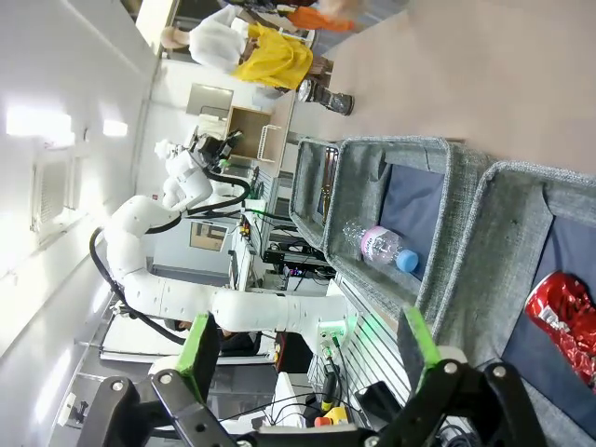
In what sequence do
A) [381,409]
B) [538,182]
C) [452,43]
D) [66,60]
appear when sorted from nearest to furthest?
[538,182] → [452,43] → [381,409] → [66,60]

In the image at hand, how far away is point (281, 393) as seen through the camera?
1106mm

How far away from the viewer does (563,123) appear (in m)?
0.26

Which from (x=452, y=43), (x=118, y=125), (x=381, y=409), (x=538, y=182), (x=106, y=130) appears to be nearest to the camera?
(x=538, y=182)

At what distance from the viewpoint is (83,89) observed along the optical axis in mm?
2450

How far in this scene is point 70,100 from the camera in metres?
2.26

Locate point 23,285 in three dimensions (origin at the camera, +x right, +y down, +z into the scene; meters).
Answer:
(-2.074, 0.417, 1.925)

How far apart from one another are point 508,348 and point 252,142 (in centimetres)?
249.0

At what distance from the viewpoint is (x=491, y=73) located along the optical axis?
1.192 ft

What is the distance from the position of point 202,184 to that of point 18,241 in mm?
1900

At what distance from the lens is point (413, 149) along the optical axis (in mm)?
471

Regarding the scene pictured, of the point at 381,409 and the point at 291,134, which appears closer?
the point at 381,409

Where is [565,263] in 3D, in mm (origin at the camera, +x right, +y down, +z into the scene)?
(247, 31, 243)

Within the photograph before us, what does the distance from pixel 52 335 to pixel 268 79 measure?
298.7cm

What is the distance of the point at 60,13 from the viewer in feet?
5.33

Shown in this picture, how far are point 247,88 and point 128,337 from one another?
415.0cm

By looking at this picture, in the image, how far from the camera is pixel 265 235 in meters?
2.31

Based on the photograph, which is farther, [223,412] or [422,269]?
[223,412]

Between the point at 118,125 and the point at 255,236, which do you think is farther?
the point at 118,125

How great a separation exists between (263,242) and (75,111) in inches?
81.81

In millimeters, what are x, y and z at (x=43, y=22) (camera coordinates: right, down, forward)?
(-1710, -1388, 1471)

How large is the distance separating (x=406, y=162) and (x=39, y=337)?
123.91 inches

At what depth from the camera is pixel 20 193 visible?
1.80 metres
